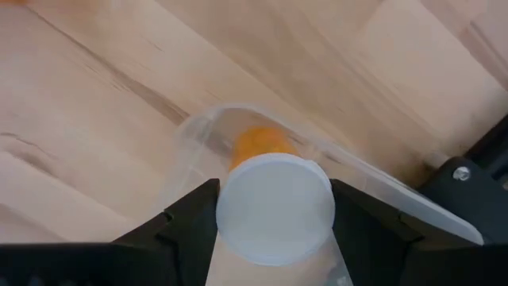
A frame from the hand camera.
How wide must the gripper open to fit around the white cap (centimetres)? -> 4.2 cm
